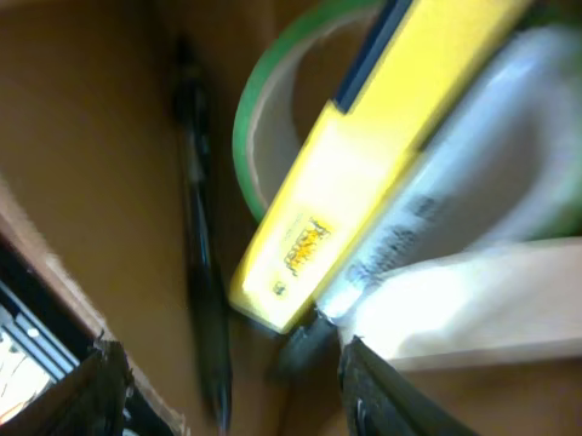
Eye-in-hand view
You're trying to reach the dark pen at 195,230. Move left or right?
I'd say left.
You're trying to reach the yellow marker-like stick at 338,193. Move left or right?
I'd say right.
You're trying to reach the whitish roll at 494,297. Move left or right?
I'd say right.
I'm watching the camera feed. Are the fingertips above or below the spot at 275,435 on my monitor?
In the photo, the fingertips are above the spot at 275,435.
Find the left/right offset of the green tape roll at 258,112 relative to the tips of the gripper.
0.6 cm right, more or less.
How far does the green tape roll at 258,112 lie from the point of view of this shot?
Around 11.4 cm.
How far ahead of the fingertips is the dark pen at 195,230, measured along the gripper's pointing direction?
Approx. 5.2 cm.
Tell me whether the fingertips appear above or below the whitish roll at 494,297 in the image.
The fingertips appear below the whitish roll at 494,297 in the image.
